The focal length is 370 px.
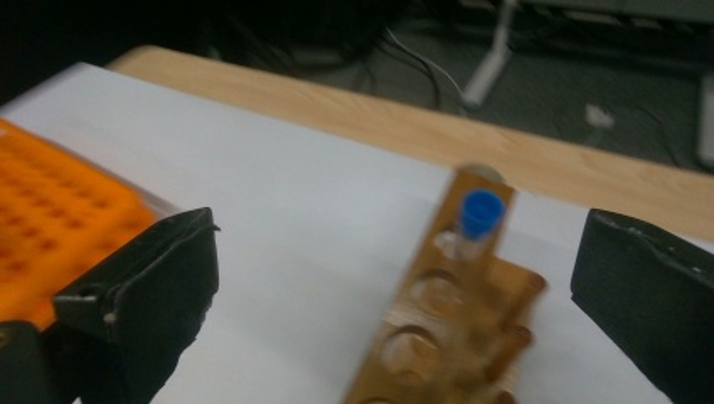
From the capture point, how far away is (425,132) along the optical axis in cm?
39.2

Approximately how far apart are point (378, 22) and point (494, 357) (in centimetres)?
176.3

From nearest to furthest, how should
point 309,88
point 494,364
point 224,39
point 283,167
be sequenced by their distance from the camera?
1. point 494,364
2. point 283,167
3. point 309,88
4. point 224,39

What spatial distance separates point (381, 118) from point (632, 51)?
5.487ft

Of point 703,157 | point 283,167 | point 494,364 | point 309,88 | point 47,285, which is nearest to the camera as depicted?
point 494,364

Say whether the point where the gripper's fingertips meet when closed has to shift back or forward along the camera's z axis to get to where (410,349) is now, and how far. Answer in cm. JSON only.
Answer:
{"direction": "forward", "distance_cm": 6.5}

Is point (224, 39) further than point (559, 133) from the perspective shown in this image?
Yes

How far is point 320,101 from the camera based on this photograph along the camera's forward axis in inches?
17.39

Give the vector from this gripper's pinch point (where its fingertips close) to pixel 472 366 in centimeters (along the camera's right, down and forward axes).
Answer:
(5.7, 8.7, 9.4)

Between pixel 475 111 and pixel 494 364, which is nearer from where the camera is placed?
pixel 494 364

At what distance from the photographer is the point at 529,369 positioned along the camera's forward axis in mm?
217

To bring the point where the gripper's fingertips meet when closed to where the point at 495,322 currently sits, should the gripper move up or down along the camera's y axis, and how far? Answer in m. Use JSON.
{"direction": "down", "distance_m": 0.067}

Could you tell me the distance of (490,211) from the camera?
0.478 ft

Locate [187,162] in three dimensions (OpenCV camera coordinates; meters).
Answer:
(-0.167, -0.039, 0.361)

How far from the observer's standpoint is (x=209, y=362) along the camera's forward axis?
0.770 ft

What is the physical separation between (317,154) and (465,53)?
4.971 feet

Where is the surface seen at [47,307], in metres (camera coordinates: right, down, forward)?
(-0.208, 0.071, 0.245)

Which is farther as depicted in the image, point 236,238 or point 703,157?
point 703,157

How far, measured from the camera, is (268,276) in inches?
10.70

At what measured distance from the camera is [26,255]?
0.243m

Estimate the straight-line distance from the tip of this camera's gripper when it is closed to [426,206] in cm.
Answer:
19.6

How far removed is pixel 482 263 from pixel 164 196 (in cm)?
28.9

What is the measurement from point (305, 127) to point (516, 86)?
4.231 ft

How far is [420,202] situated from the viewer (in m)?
0.304

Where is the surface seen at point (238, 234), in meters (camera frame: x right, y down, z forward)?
(-0.096, 0.027, 0.298)

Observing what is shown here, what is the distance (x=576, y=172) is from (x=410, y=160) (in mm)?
155

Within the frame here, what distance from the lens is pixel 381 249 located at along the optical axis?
279 mm
